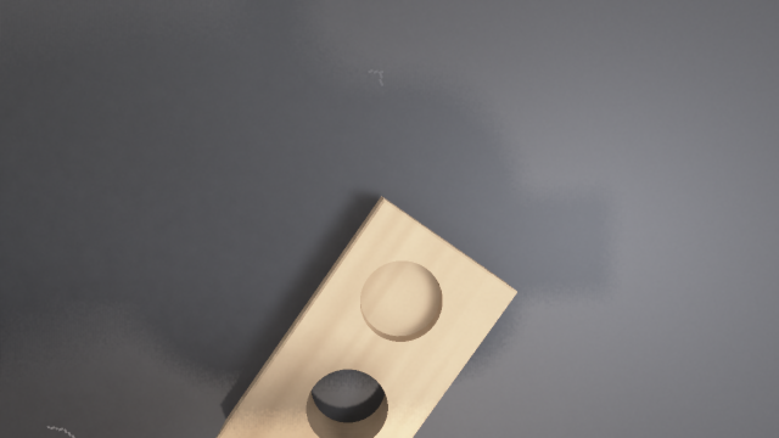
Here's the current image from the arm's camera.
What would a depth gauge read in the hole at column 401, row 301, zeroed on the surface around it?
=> Approximately 0.4 cm.
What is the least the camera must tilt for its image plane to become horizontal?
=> Approximately 7°.
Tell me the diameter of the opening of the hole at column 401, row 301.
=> Approximately 1.8 cm.
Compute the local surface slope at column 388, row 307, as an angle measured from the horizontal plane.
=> Approximately 0°.
